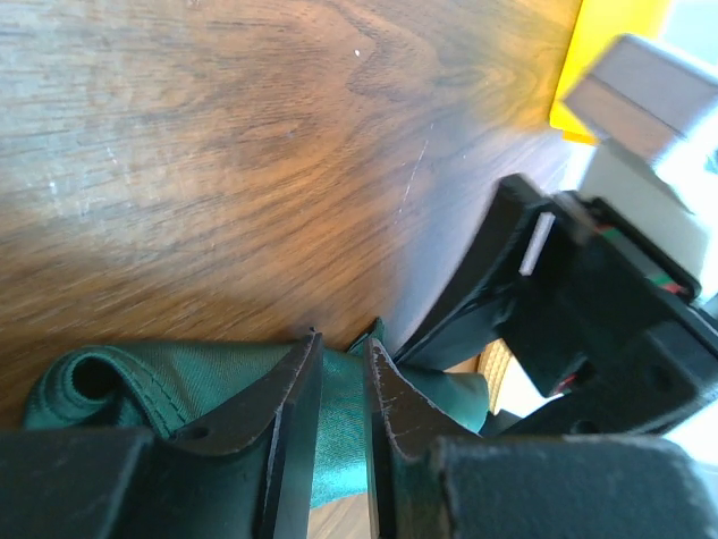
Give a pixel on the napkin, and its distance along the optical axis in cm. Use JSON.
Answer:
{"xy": [200, 378], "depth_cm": 10.2}

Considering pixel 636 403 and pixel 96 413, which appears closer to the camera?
pixel 96 413

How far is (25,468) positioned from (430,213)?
198 millimetres

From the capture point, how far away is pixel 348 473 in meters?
0.16

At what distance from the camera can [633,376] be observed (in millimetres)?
135

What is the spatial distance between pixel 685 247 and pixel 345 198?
0.369 feet

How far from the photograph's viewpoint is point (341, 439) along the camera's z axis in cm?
15.7

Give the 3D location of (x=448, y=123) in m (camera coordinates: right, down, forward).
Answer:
(0.040, -0.066, 0.198)

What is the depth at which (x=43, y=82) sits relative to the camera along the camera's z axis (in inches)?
2.55

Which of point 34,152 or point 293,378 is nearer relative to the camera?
point 34,152

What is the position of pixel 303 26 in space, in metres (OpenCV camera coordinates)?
(-0.013, -0.057, 0.104)

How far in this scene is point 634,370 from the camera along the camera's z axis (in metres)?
0.14

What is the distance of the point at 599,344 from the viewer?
0.17m

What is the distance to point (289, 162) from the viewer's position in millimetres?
116

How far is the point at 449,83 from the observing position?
7.29 inches

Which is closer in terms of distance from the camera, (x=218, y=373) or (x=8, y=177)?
(x=8, y=177)

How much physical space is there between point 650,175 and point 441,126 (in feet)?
0.28

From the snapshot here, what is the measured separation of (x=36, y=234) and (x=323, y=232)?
81 mm
